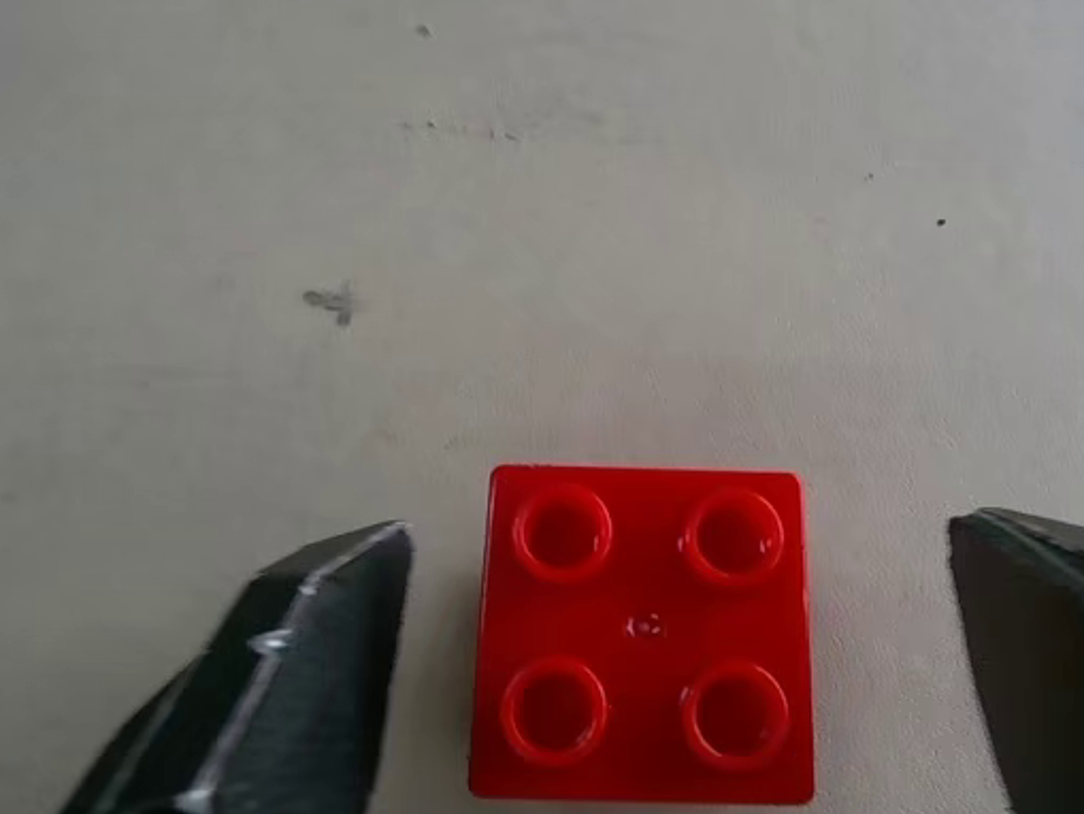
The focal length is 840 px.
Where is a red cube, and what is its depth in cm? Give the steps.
Position in the image: (642, 672)
Endpoints: (640, 800), (648, 470)
Apparent size = √((648 - 640)² + (800 - 470)²) = 330 px
Physical size ≈ 3.4 cm
Depth = focal length × physical size / apparent size = 840 × 3.4 / 330 = 8.7 cm
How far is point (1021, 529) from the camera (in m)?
0.087
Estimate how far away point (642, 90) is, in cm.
14.3
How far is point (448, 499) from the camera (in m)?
0.119
